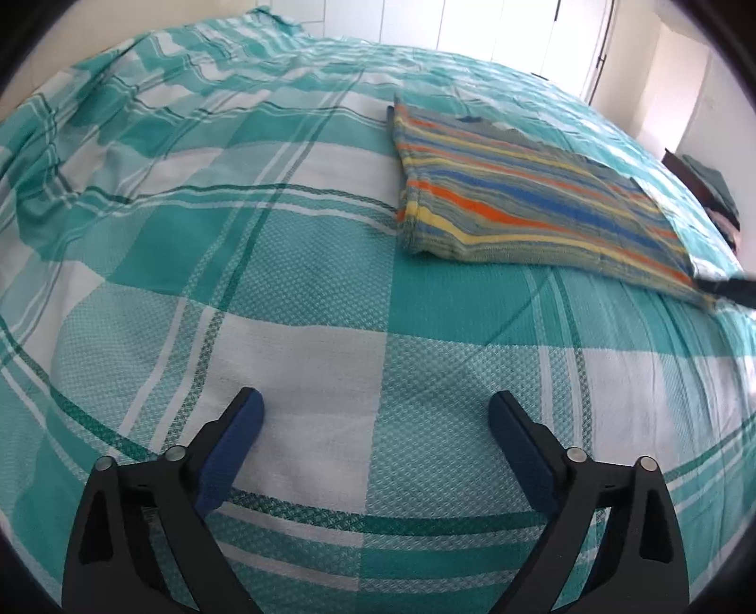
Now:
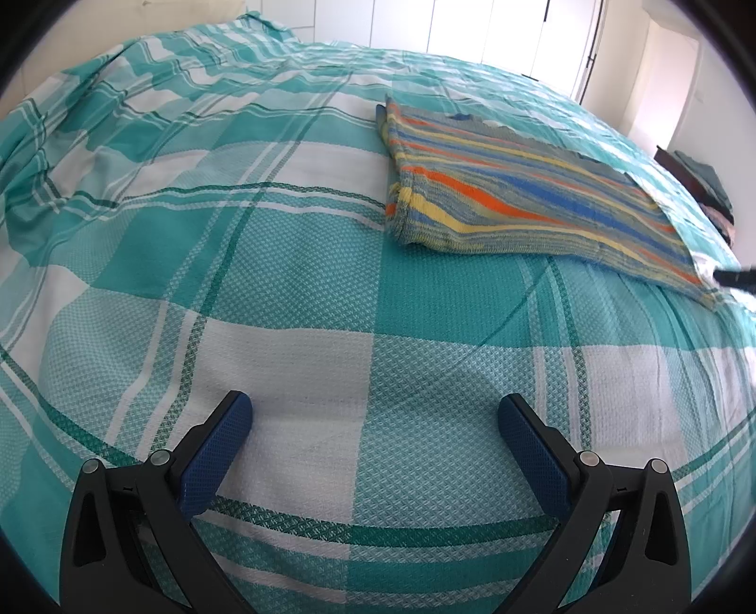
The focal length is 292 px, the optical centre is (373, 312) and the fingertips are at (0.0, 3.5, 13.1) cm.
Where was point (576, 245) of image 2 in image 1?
[577, 258]
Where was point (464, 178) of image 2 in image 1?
[466, 193]
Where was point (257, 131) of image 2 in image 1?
[270, 130]
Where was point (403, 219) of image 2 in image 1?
[410, 232]
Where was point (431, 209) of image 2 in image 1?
[437, 220]
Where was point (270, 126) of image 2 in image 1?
[283, 125]
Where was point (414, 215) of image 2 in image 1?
[420, 227]
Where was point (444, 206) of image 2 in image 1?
[450, 218]
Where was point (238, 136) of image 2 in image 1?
[252, 134]
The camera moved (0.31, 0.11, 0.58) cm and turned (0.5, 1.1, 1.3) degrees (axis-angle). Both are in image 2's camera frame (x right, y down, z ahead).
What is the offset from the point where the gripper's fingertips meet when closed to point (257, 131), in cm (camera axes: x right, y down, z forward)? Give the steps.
In image 1: (270, 130)
Lens distortion: too large to triangulate
Depth by eye ≈ 22.1 cm
Right of the camera ≈ -11.0 cm
Down from the camera ≈ -17.1 cm
From the fingertips = (right, down, depth) - fingertips = (-11.0, -17.1, 22.1) - (0.0, 3.5, 13.1) = (-11.0, -20.6, 9.0) cm
Between the fingers? no
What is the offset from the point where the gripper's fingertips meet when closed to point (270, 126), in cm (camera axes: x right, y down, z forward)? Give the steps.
In image 1: (283, 125)
Lens distortion: too large to triangulate
Depth by eye ≈ 22.8 cm
Right of the camera ≈ -10.1 cm
Down from the camera ≈ -18.0 cm
From the fingertips = (right, down, depth) - fingertips = (-10.1, -18.0, 22.8) - (0.0, 3.5, 13.1) = (-10.1, -21.5, 9.7) cm
Between the fingers? no
